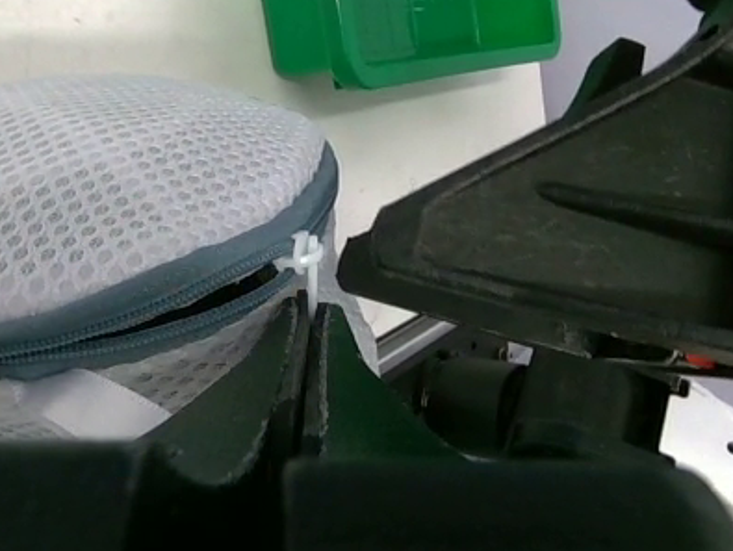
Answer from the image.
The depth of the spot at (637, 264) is 144 mm.
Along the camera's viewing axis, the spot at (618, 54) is 225 mm out.
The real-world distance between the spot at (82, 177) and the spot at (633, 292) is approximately 110 mm.
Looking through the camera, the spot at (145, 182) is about 137 mm away.
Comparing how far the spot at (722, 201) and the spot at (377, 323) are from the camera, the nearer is the spot at (722, 201).
